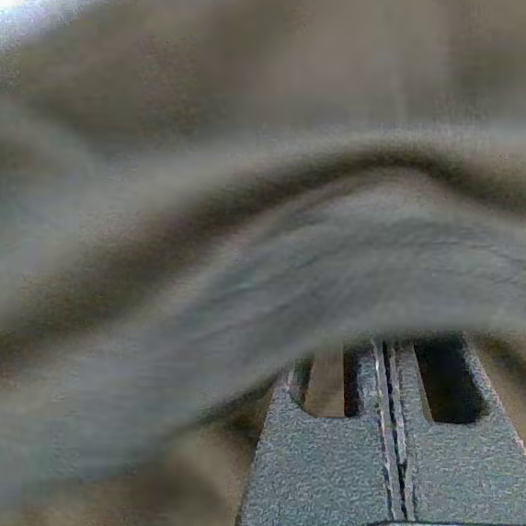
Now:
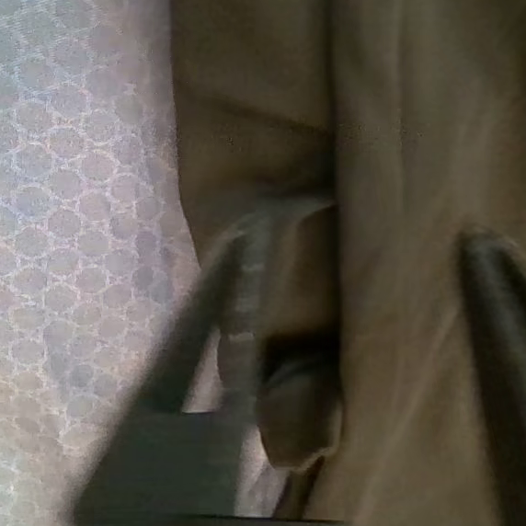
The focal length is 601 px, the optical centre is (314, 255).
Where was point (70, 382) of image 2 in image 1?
out of view
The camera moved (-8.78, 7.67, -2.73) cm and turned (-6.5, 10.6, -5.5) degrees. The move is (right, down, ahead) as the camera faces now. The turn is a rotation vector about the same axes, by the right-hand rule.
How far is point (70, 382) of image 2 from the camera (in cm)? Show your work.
Same point in image 1: out of view, so can't triangulate
Depth ~ 15.2 cm
